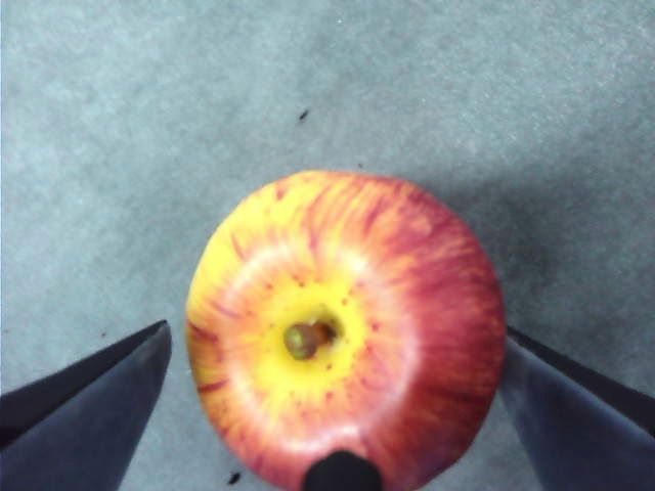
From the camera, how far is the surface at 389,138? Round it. About 15 centimetres from the camera.
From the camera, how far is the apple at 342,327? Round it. About 9 centimetres from the camera.
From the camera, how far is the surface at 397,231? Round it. About 9 centimetres from the camera.
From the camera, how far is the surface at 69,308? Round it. About 17 centimetres from the camera.
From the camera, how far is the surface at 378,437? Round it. About 9 centimetres from the camera.
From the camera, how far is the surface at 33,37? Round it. About 19 centimetres from the camera.
